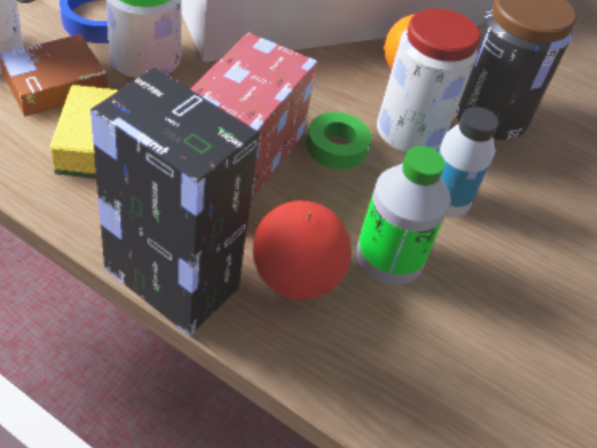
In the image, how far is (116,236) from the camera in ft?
1.869

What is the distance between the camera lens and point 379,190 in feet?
1.970

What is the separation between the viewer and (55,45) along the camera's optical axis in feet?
2.471

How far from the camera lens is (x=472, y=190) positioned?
2.256 feet

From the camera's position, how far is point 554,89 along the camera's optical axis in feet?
2.819

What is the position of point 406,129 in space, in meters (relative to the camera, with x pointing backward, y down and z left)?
(-0.731, -0.092, -0.103)

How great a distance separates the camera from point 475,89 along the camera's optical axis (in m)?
0.755

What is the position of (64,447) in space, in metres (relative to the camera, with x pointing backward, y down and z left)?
(-0.404, 0.121, 0.127)

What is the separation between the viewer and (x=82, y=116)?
68.0cm

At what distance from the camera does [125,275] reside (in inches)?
23.60

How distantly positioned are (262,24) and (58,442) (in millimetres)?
527

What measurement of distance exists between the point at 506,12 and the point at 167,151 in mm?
385

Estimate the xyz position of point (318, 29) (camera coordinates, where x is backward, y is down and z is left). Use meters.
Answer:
(-0.836, -0.218, -0.022)

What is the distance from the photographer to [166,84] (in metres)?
0.508
